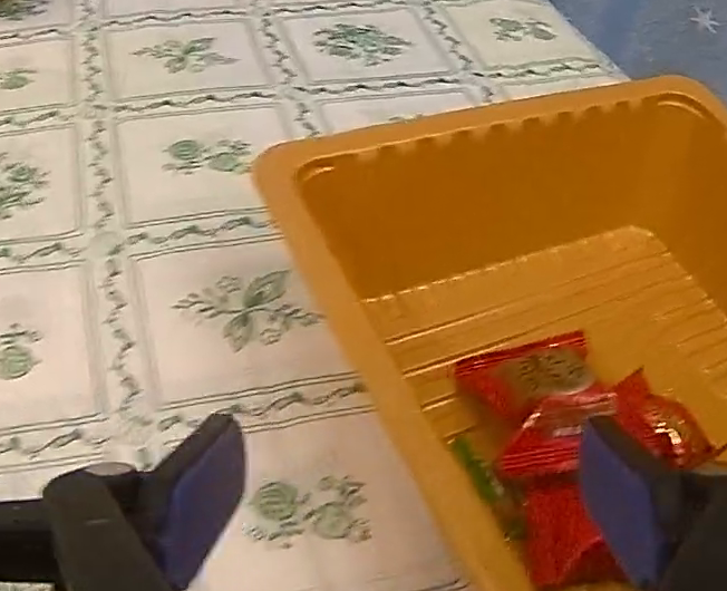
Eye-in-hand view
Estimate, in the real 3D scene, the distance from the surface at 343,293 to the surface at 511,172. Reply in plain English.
Best guess: 11.4 cm.
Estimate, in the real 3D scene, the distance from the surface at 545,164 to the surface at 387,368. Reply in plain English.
Best guess: 14.5 cm.
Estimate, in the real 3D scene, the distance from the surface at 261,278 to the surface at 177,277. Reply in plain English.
Best guess: 3.4 cm.
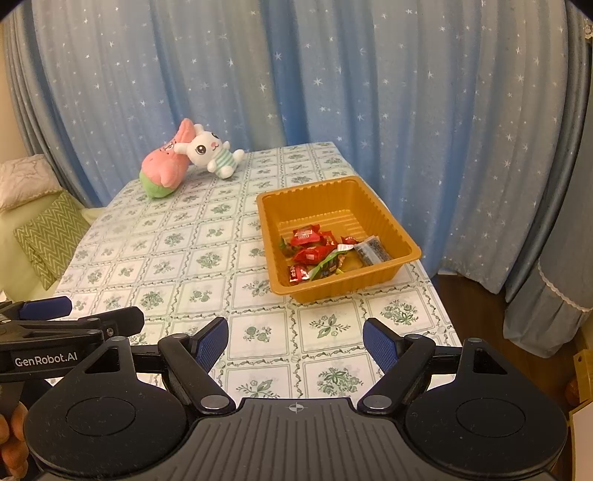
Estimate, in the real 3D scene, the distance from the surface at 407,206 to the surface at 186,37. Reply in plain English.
Best guess: 109.5 cm.
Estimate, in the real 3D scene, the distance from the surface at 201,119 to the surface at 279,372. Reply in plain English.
Best guess: 98.2 cm.
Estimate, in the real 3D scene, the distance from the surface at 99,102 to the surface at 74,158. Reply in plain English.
Best guess: 44.6 cm.
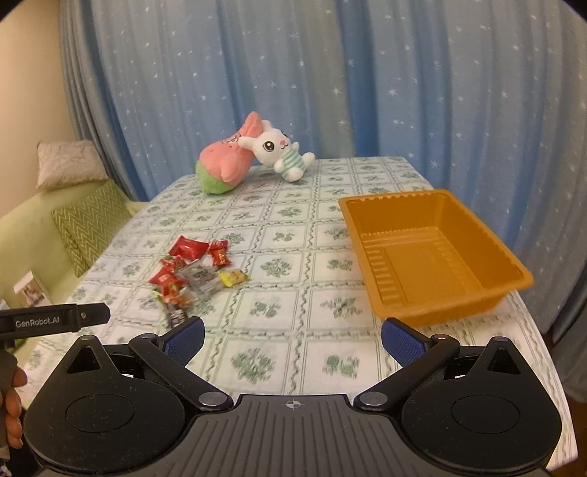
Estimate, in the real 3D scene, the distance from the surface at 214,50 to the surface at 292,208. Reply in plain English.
Best guess: 80.4 cm.
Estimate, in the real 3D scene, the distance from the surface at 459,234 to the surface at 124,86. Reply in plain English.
Best guess: 156.1 cm.
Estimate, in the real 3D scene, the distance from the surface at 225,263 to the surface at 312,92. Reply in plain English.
Best guess: 69.8 cm.
